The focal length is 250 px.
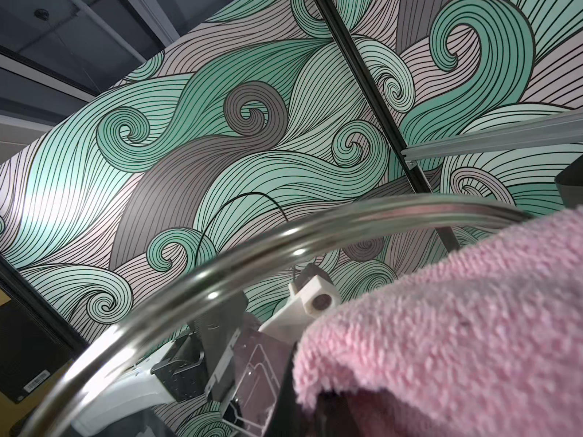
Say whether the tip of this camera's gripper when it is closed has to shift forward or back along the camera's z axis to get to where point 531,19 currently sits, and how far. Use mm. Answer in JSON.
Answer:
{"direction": "forward", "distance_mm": 196}

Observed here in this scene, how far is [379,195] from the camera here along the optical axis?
29.63 inches

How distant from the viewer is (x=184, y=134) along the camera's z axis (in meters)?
0.66

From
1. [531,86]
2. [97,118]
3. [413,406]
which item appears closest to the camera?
[413,406]

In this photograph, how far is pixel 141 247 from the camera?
2.261 feet

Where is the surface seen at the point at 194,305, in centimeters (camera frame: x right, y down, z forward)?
(-3.7, 3.1, 9.7)

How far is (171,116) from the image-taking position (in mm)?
652

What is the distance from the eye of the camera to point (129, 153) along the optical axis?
0.65 meters

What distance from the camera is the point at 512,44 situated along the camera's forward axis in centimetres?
32.5

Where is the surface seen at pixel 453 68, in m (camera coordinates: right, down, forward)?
(0.298, -0.257, 0.428)

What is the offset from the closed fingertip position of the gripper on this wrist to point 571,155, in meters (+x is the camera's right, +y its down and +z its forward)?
(0.413, -0.138, 0.242)

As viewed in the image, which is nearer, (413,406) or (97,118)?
(413,406)

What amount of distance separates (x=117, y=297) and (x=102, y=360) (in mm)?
715

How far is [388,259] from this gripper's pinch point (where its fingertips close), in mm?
756

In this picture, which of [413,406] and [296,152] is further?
[296,152]

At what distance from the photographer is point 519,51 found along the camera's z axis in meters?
0.32

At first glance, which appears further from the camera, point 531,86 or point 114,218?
point 114,218

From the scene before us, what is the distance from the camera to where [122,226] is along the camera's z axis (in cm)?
67.5

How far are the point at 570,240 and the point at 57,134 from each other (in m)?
0.86

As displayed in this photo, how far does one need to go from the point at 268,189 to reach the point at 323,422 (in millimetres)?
665

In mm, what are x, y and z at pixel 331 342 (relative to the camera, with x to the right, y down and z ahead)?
(12, 34, 71)

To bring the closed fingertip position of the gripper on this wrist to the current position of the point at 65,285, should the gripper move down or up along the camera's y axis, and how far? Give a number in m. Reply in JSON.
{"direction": "down", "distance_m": 0.111}

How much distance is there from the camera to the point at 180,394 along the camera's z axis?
0.33 meters

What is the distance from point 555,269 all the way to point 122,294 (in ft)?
2.78

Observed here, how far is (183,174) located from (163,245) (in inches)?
7.44

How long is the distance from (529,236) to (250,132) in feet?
2.22

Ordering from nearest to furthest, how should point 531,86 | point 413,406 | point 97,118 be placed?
point 413,406 < point 531,86 < point 97,118
